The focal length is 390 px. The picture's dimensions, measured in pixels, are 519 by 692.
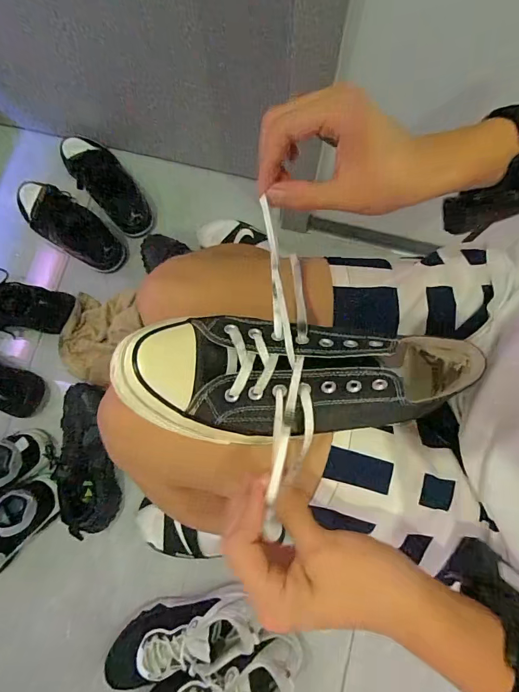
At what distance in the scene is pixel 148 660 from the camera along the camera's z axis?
0.71m

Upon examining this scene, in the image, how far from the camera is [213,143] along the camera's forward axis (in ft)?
2.91

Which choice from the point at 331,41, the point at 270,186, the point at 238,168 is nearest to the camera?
the point at 270,186

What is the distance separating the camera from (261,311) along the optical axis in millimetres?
395

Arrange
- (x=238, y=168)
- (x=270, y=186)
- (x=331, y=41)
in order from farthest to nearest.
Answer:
(x=238, y=168) > (x=331, y=41) > (x=270, y=186)

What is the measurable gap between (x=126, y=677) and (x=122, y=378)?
737 mm

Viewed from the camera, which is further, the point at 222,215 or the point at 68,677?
the point at 222,215

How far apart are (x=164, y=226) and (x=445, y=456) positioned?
0.79 m

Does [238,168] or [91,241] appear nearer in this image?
[91,241]

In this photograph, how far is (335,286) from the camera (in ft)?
1.30

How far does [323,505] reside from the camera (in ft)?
1.20

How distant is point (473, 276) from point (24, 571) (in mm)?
939

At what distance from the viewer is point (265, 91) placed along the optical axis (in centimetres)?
71.1

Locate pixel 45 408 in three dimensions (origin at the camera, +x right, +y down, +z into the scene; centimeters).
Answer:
(-47.0, 13.6, 86.7)

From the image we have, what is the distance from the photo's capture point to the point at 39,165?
3.155ft

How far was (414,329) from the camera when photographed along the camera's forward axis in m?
0.40

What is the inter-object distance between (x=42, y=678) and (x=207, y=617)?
342 millimetres

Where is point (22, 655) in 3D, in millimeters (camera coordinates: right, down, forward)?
(-453, 590, 754)

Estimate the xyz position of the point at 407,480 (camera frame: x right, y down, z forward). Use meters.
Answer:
(0.139, 0.126, 0.371)

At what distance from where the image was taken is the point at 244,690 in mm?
675

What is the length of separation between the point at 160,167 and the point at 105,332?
0.43m

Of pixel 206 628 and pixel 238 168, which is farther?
pixel 238 168

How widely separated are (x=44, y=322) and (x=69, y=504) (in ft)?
1.28
